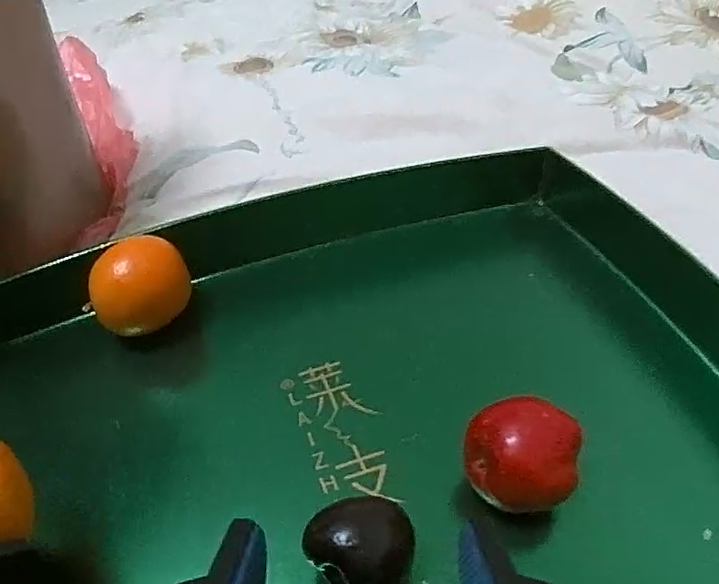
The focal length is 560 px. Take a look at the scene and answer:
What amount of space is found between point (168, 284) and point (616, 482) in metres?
0.171

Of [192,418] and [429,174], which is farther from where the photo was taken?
[429,174]

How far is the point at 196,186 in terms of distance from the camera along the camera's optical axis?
303 millimetres

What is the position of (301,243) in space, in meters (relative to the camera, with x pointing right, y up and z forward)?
(-0.026, 0.022, 0.254)

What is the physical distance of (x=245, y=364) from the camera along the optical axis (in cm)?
20.2

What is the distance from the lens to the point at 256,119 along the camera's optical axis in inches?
14.02

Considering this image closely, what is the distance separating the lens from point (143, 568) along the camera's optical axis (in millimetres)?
140

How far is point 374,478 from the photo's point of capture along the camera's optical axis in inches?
6.37

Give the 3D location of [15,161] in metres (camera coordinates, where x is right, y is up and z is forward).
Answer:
(-0.165, 0.070, 0.232)

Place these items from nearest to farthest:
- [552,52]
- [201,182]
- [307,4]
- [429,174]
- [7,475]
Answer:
[7,475] → [429,174] → [201,182] → [552,52] → [307,4]

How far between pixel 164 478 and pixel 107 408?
4.2 centimetres

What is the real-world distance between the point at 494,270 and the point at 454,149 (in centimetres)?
10.3

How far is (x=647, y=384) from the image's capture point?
185 millimetres

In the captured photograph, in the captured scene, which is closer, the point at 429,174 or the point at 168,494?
the point at 168,494

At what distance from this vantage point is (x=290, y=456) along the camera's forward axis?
0.555ft

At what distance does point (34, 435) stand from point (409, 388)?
0.140m

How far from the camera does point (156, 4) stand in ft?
2.499

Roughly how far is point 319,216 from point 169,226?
0.066 meters

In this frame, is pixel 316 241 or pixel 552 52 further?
pixel 552 52

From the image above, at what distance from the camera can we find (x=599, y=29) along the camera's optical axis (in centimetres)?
45.5

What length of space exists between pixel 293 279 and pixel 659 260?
0.512 ft

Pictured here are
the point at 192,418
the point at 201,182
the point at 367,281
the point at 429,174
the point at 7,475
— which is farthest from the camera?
the point at 201,182

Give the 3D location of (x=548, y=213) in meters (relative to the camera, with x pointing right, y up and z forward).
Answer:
(0.096, 0.042, 0.275)
